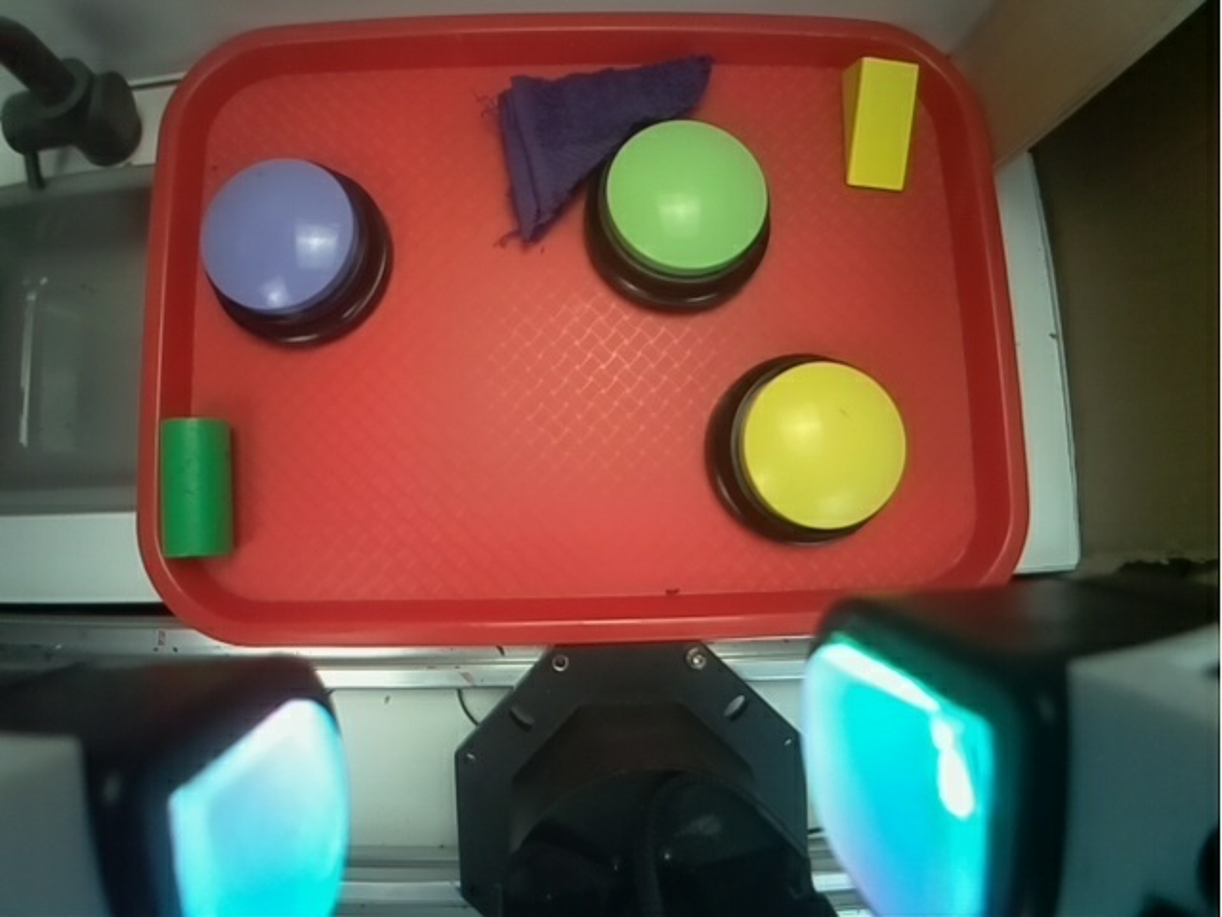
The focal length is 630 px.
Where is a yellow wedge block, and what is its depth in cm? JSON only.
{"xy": [881, 86], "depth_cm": 29.6}
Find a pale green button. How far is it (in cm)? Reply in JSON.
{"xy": [684, 186], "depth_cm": 26.9}
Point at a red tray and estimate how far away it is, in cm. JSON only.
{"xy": [472, 469], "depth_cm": 29.3}
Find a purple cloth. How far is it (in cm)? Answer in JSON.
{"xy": [562, 125], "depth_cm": 29.4}
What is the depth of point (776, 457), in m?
0.260
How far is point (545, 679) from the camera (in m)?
0.275
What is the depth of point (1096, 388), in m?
0.292
